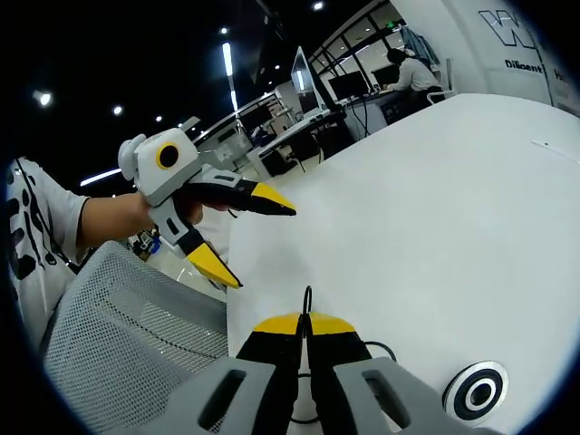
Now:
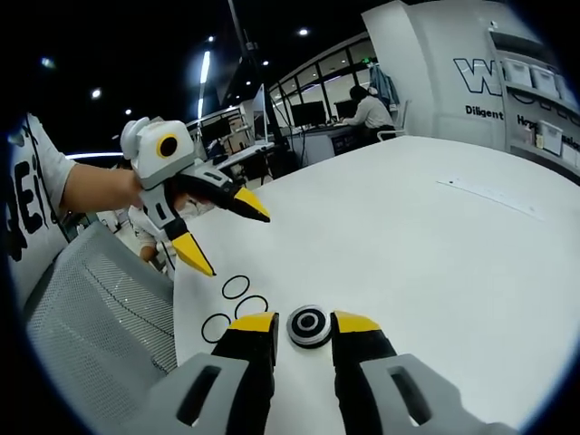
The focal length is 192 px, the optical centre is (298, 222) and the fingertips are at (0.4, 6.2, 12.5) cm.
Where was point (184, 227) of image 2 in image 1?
[200, 238]
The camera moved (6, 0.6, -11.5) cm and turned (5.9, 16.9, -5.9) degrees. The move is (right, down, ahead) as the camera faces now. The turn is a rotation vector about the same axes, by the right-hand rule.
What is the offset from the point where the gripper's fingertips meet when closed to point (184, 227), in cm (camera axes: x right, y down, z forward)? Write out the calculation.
In image 1: (200, 238)
Lens distortion: too large to triangulate
Depth by eye ≈ 16.5 cm
Right of the camera ≈ -11.2 cm
Down from the camera ≈ 0.5 cm
From the fingertips = (right, down, depth) − fingertips = (-11.2, 0.5, 16.5) − (0.4, 6.2, 12.5) = (-11.6, -5.7, 4.0) cm
Would the fingertips close on that exact spot? no
